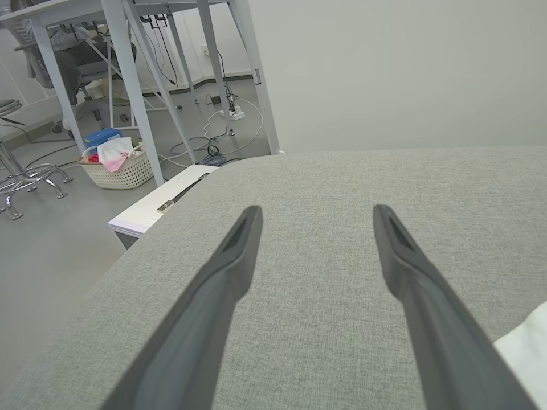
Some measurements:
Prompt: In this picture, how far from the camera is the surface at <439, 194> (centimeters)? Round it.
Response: 29 cm

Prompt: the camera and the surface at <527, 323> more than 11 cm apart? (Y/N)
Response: Y

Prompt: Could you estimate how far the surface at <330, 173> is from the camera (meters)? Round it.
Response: 0.38 m

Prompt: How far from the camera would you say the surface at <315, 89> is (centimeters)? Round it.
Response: 64 cm

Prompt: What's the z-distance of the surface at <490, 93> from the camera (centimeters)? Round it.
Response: 51 cm

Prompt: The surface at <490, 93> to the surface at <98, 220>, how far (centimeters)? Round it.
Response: 140 cm

